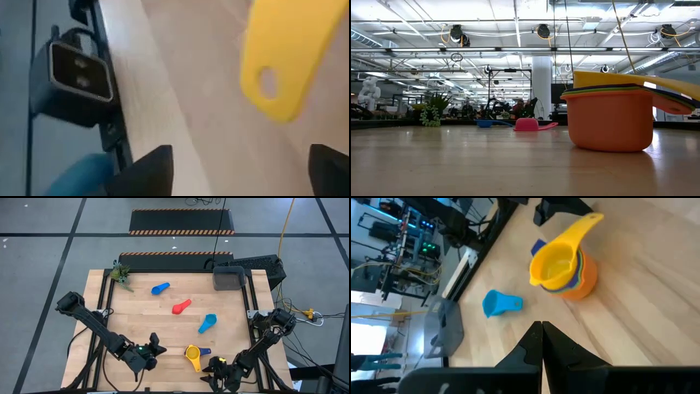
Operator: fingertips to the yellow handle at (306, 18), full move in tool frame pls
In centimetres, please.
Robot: Using the gripper's own axes, the move from the fingertips to the yellow handle at (306, 18) is 1.7 cm to the right, 4.7 cm up and 0.4 cm back.
